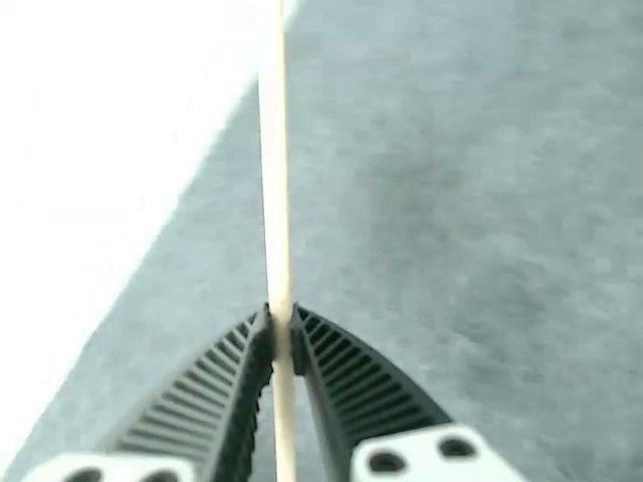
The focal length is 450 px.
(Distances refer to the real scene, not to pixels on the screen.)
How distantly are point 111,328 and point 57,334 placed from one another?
0.157 ft

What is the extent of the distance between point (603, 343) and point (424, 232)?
0.13m

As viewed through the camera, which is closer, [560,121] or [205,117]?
[560,121]

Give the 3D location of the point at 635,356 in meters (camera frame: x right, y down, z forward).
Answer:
(0.183, 0.067, 0.262)

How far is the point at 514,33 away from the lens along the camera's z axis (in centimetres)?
34.9

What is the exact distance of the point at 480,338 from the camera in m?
0.30

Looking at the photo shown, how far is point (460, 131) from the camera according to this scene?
348 millimetres

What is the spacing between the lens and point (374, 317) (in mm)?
335

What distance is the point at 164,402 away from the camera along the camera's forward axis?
0.298 feet

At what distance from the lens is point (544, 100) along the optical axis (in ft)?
1.07

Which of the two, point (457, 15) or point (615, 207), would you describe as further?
point (457, 15)

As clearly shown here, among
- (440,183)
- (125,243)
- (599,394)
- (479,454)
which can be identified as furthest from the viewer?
(125,243)

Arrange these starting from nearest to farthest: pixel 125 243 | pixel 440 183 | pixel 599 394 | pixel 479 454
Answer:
pixel 479 454
pixel 599 394
pixel 440 183
pixel 125 243

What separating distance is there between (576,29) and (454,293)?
0.21 m

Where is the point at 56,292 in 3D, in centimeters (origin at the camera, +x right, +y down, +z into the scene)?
(-24.2, 4.8, 42.3)

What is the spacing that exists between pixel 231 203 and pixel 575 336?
29.9 centimetres

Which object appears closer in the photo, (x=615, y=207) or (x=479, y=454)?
(x=479, y=454)

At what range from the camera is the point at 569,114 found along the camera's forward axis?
31.6cm

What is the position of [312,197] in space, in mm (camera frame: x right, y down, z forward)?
(-4, -38, 392)

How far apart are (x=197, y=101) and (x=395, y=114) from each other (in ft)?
0.63

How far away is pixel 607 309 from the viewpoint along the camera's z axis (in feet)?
0.90

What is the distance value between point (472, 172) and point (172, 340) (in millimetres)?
295

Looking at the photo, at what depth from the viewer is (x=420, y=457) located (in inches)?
2.81
